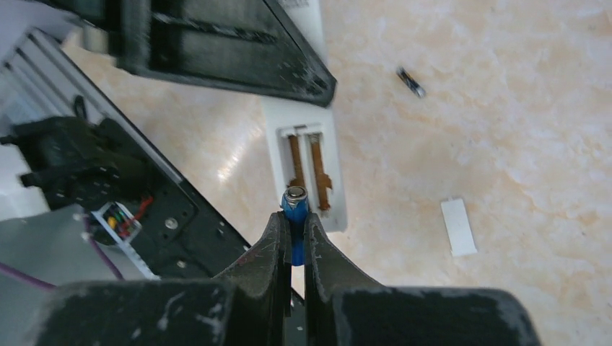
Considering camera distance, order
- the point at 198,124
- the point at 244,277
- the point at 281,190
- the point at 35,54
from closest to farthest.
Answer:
the point at 244,277, the point at 281,190, the point at 198,124, the point at 35,54

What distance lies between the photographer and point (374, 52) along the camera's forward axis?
1.236 feet

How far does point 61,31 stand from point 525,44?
25.89 inches

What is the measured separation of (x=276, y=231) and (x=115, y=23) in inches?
4.01

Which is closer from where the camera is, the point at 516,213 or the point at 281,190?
the point at 281,190

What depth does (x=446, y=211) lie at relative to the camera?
0.346 meters

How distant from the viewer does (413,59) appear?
0.367 meters

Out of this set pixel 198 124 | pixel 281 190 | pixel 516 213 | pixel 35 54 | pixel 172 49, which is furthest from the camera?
pixel 35 54

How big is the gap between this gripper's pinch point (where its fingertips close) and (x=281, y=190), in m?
0.020

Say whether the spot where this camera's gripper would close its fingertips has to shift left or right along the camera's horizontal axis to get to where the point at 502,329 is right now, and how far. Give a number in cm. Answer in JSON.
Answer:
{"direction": "right", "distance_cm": 2.3}

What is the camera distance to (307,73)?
13.5 centimetres

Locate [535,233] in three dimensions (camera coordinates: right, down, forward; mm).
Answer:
(244, 62, 329)

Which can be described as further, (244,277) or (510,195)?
(510,195)

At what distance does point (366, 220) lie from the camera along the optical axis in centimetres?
36.5

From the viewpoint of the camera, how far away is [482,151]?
1.132 ft

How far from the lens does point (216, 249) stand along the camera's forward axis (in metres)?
0.396

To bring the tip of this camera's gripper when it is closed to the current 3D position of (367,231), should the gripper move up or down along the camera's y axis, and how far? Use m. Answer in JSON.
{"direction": "down", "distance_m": 0.045}

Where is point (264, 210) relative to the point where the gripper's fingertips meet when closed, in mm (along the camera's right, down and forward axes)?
(-48, 23, 241)

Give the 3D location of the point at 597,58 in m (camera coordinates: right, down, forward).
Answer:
(0.311, -0.125, 0.329)

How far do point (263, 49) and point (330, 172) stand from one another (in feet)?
0.216

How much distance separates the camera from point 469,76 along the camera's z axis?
354 mm

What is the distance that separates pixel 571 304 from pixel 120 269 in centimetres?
53.6

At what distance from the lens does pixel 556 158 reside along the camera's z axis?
0.330 m

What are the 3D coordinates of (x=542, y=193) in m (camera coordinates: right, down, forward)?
(0.253, 0.020, 0.330)

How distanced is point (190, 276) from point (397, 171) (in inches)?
11.28

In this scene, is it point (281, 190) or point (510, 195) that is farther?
point (510, 195)

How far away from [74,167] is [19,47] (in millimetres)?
363
